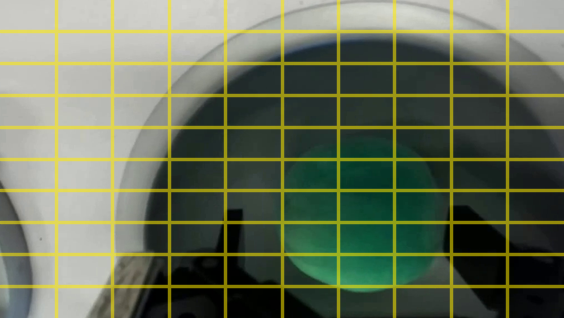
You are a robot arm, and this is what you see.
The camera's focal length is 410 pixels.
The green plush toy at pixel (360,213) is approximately 57 mm in width.
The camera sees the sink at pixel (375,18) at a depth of 129 mm.
